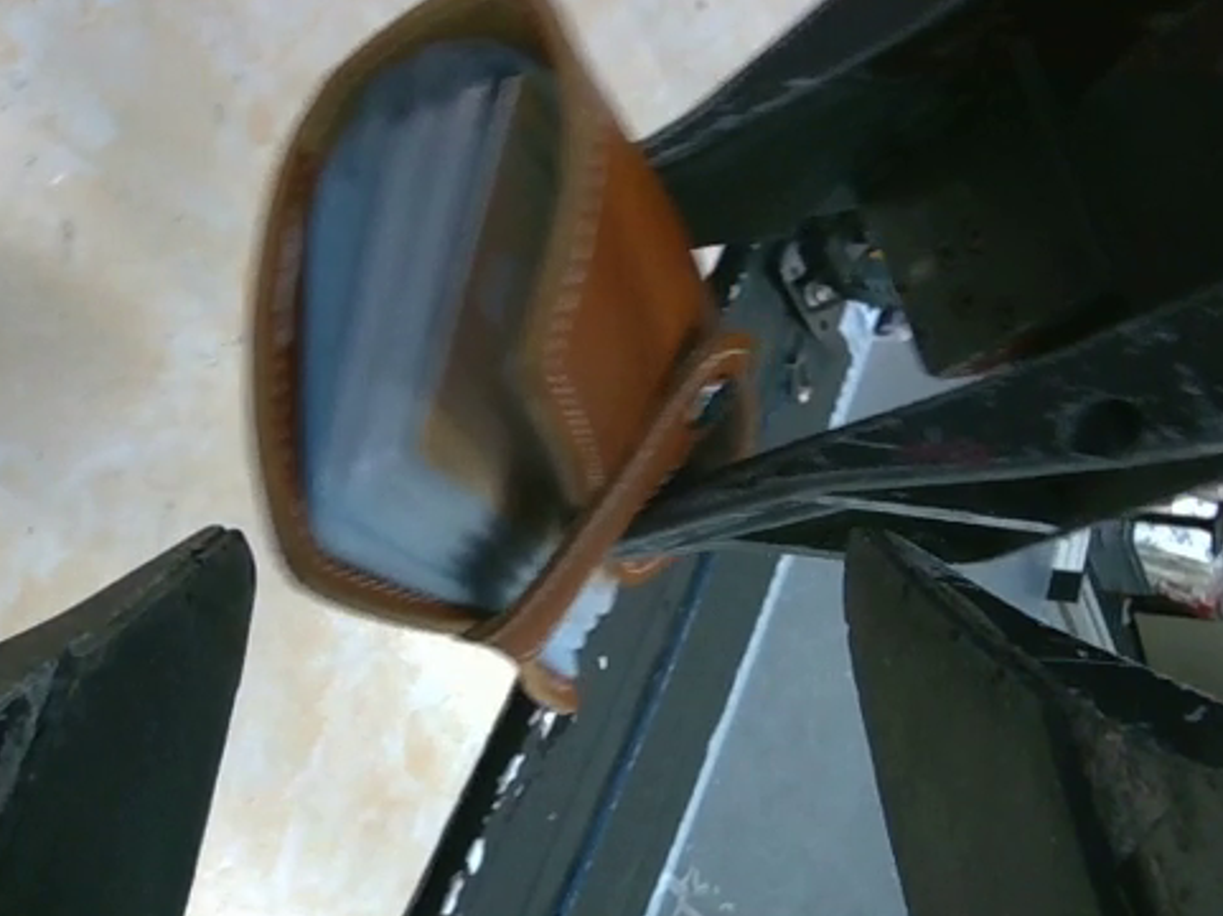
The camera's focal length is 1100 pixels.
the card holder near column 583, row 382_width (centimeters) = 6.9
